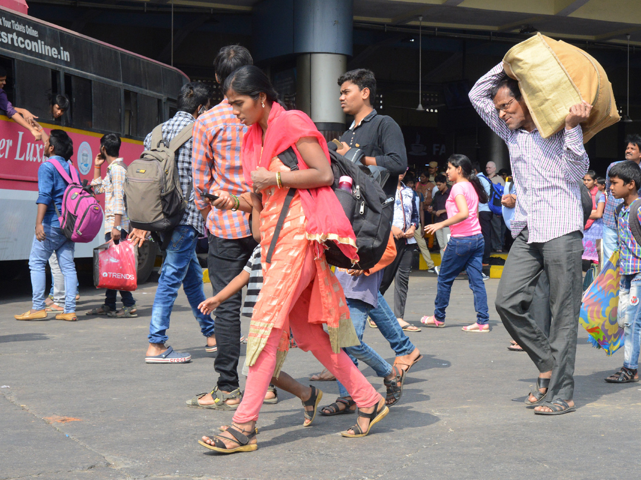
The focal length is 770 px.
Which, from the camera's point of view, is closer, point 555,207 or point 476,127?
point 555,207

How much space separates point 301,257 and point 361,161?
125cm

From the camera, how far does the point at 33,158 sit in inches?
389

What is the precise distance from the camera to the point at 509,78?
4457mm

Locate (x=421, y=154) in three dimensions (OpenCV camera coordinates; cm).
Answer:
(345, -294, 2627)

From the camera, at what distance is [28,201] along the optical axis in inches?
385

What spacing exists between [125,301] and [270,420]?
471 centimetres

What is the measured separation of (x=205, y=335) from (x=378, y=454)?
2896mm

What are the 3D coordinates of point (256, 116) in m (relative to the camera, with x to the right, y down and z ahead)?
(-0.31, -0.60, 3.73)

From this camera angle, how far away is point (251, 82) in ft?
12.0

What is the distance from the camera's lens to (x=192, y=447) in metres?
3.60

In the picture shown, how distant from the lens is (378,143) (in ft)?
15.8

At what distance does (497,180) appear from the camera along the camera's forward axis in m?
16.7

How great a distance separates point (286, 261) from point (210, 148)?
124 centimetres

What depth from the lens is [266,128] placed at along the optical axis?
12.4 feet

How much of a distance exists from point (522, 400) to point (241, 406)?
1.88 m

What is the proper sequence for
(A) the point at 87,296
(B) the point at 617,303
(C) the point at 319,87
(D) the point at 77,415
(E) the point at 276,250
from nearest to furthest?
(E) the point at 276,250, (D) the point at 77,415, (B) the point at 617,303, (A) the point at 87,296, (C) the point at 319,87

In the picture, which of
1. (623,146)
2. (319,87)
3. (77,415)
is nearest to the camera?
(77,415)

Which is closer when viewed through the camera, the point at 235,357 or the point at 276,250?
the point at 276,250

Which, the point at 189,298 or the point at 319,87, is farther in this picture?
the point at 319,87

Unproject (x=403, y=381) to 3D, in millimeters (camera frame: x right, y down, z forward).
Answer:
(482, 825, 4473)

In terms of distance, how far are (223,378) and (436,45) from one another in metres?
20.5

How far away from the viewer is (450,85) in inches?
918
